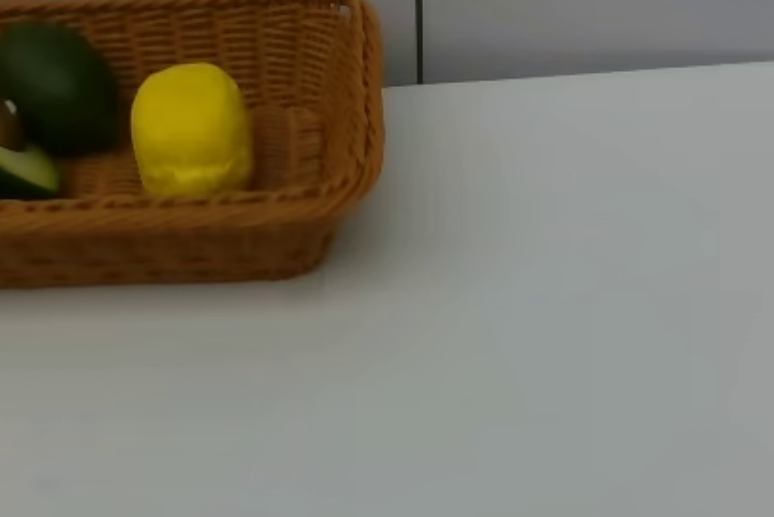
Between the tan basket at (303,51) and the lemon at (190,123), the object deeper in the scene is the tan basket.
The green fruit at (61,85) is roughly 55 millimeters across.
